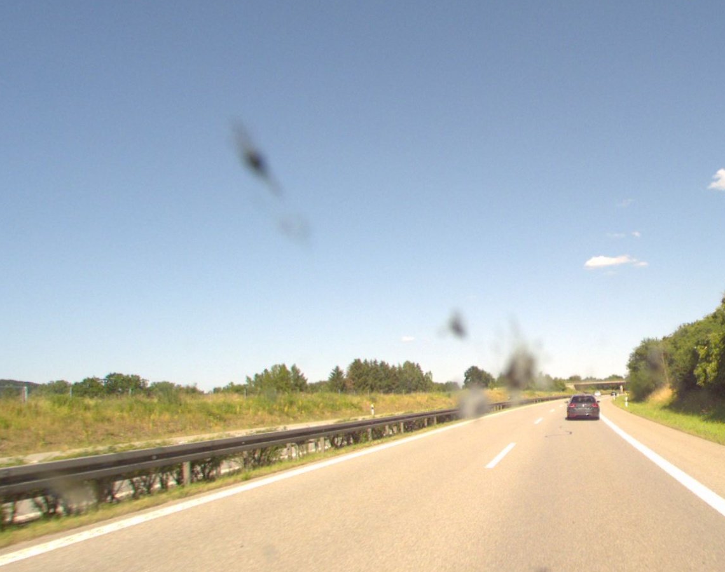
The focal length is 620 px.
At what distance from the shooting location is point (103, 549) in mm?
6761

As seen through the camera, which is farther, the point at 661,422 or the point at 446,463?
the point at 661,422

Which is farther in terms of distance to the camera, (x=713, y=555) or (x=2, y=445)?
(x=2, y=445)

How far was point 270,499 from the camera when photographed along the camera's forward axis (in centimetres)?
925

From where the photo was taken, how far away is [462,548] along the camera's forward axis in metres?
5.67

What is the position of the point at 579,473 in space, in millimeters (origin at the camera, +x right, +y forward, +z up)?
(3841, 10296, -3303)

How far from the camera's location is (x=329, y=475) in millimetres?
11734

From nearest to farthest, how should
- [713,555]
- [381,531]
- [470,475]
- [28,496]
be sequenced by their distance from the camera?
[713,555], [381,531], [28,496], [470,475]

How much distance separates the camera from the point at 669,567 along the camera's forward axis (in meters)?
4.39

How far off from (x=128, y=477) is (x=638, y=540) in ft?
28.0

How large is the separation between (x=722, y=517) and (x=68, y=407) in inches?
1427

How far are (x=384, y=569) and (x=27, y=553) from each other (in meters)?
3.65

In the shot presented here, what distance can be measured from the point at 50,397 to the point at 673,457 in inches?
1351

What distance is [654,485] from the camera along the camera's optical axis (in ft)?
28.0

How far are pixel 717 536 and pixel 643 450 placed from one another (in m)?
9.47

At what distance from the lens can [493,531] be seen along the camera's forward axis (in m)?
6.26

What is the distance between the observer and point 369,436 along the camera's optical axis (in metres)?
21.4

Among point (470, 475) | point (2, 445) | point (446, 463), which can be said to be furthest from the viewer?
point (2, 445)

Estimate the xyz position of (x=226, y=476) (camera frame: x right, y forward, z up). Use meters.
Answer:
(-2.57, 13.27, -3.81)

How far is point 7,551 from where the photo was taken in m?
7.00

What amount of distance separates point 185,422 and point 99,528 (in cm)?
3527

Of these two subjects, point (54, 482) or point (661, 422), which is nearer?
point (54, 482)

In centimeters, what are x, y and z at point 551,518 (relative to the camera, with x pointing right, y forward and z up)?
(216, 673, -268)
